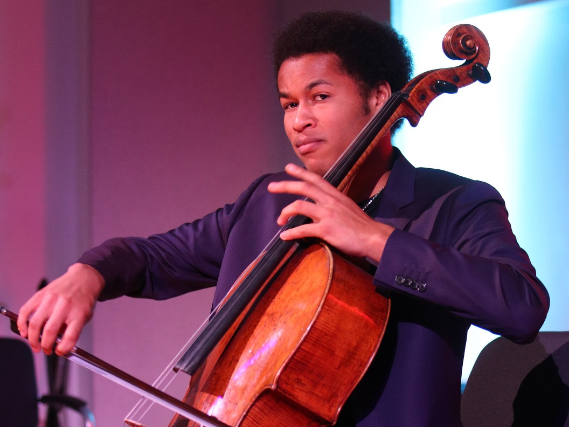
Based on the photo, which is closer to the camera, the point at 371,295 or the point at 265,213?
the point at 371,295

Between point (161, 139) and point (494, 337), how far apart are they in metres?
1.92

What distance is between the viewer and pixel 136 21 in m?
5.75

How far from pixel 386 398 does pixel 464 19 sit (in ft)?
9.81

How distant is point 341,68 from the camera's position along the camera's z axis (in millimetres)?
2681

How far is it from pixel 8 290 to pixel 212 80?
4.28 ft

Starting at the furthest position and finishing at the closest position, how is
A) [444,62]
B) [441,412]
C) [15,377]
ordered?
[444,62] > [15,377] > [441,412]

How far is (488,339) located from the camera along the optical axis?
4.62 meters

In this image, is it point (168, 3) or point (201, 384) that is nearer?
point (201, 384)

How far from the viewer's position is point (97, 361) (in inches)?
71.1

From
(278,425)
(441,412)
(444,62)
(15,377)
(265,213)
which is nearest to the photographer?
(278,425)

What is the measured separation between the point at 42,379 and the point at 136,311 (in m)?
0.54

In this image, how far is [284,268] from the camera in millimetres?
2186

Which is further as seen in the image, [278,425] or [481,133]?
[481,133]

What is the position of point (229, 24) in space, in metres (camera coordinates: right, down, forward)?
(-0.25, -0.87, 6.34)

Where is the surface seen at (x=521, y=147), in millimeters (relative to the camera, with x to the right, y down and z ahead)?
(790, -218, 4590)

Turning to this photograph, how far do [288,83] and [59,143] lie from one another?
10.6ft

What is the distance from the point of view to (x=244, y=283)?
2.20 m

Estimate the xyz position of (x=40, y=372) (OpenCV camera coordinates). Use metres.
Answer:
(-1.03, 0.67, 5.86)

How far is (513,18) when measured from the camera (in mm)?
4644

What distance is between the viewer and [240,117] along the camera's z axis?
250 inches

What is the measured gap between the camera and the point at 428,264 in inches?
79.1

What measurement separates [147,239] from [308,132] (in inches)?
21.9
